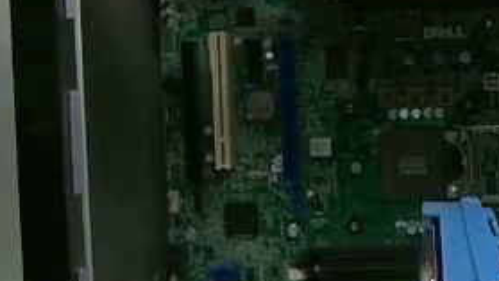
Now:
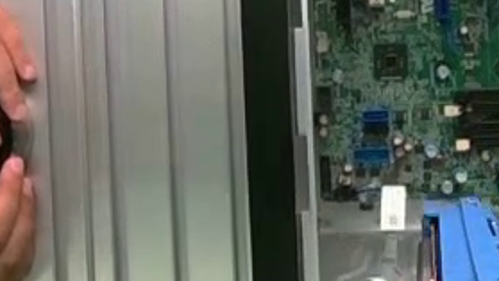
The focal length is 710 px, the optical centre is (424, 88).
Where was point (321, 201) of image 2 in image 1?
out of view
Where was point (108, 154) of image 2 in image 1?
out of view
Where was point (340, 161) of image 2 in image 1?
out of view
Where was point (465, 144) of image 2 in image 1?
out of view
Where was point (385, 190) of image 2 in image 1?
out of view
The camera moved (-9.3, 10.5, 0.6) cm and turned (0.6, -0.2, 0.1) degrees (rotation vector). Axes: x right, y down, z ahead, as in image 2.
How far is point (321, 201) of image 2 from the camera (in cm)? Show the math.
In image 1: out of view, so can't triangulate
Depth ~ 44.3 cm
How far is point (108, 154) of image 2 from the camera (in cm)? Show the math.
In image 1: out of view, so can't triangulate
Depth ~ 46.3 cm
